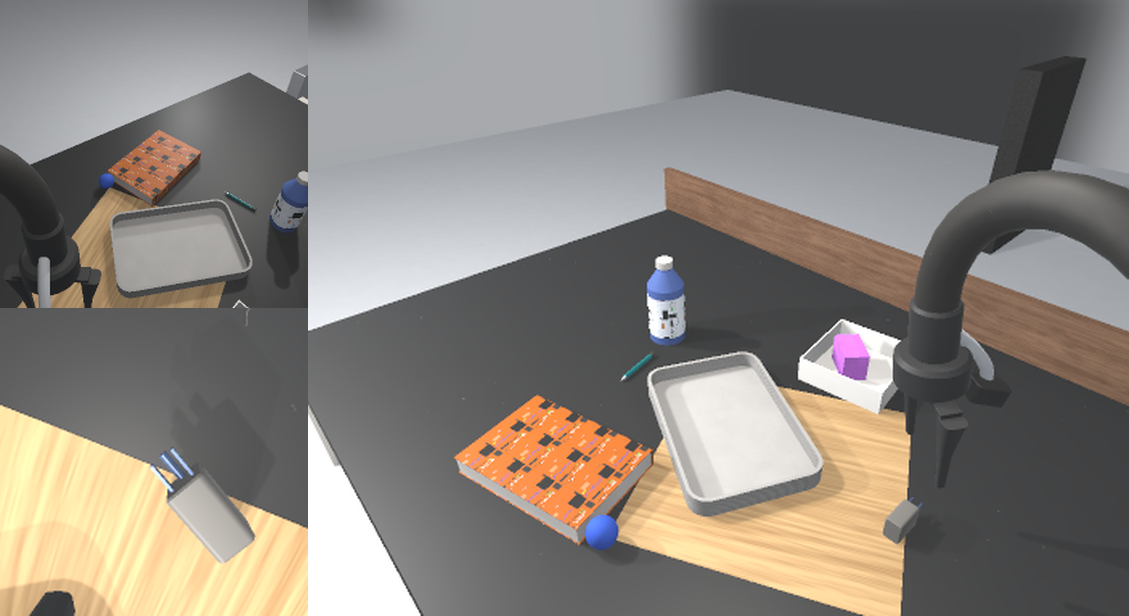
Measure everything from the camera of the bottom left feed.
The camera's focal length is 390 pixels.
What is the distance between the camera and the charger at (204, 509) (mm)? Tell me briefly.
The charger at (204, 509) is at a depth of 178 millimetres.
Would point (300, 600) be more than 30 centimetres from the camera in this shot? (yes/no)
no
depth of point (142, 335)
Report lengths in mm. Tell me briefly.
In camera coordinates, point (142, 335) has a depth of 199 millimetres.
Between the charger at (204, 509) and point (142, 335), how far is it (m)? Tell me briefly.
distance from point (142, 335) to the charger at (204, 509) is roughly 0.097 metres
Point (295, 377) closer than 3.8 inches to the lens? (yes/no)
no
